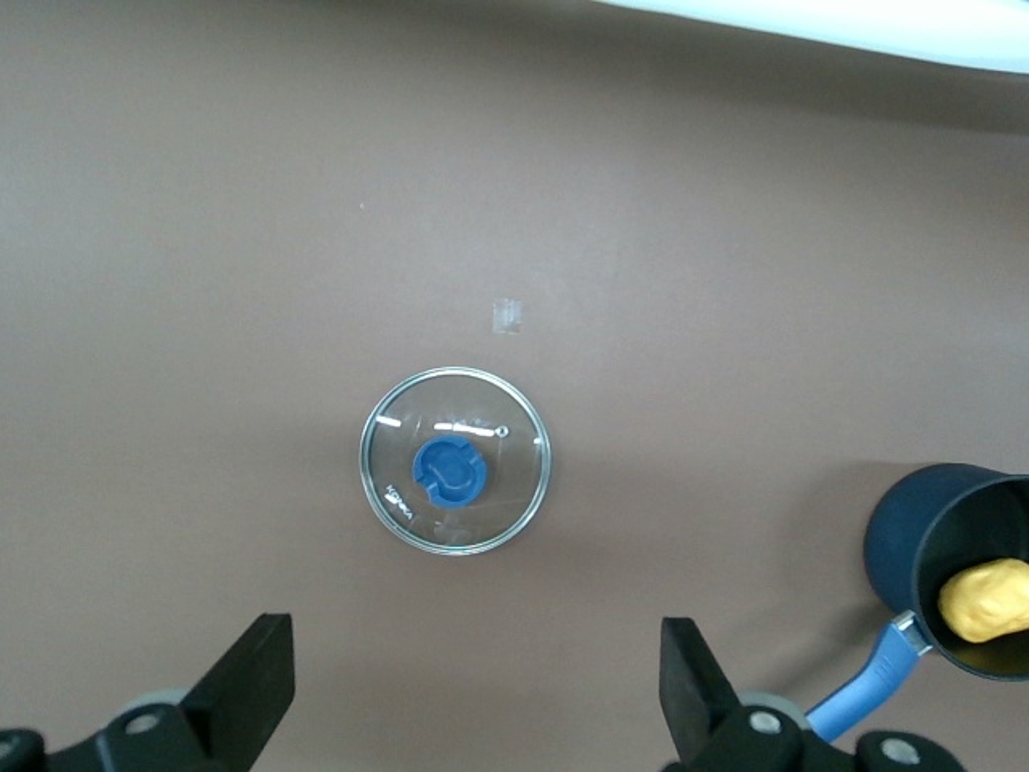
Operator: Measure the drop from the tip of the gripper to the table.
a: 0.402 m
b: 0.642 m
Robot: a
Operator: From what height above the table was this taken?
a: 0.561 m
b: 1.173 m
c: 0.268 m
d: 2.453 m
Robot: a
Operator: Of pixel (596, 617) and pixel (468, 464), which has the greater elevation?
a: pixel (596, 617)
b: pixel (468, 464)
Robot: b
